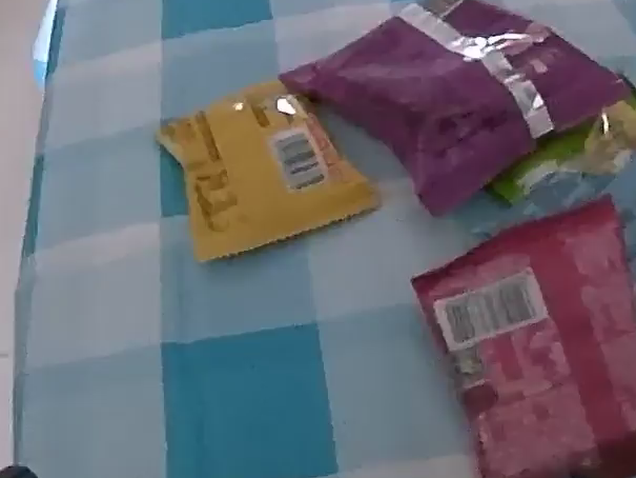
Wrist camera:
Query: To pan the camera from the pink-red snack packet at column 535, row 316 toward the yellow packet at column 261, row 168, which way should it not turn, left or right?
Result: right
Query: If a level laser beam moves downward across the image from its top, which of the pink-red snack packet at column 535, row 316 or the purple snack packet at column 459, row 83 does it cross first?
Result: the purple snack packet
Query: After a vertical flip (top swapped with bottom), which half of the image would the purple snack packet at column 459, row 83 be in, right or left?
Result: right
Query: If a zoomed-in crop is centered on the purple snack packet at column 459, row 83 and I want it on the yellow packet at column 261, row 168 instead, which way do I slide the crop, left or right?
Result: left
